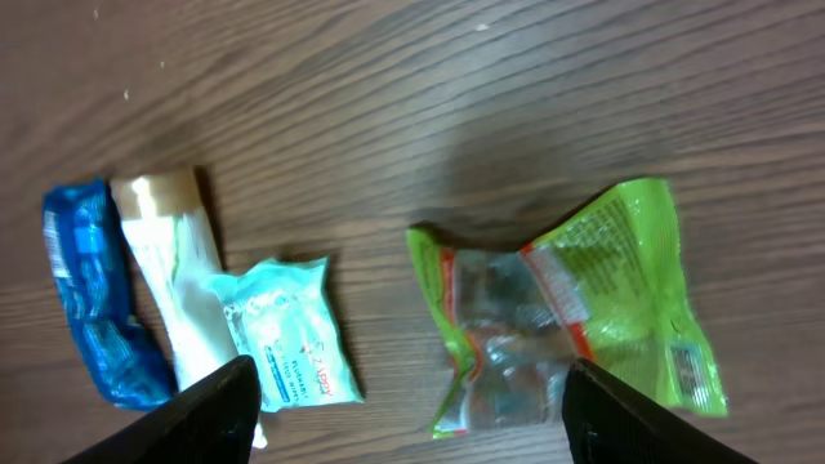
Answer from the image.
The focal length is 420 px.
Along the gripper's pointing direction, how far is the fingertip plane from the blue packet at <121, 355>?
A. 8 centimetres
B. 17 centimetres
C. 11 centimetres
B. 17 centimetres
My fingers vs the teal packet at <273, 300>: how far apart, left to right?
A. 9 centimetres left
B. 9 centimetres right
A. 9 centimetres left
How far left or right of the fingertips is the blue packet at <121, 355>?
A. 21 centimetres right
B. 21 centimetres left
B. 21 centimetres left
Distance the end effector must still advance to come level with the teal packet at <273, 300>?
A. 28 centimetres
B. 8 centimetres
C. 15 centimetres
D. 4 centimetres
C. 15 centimetres
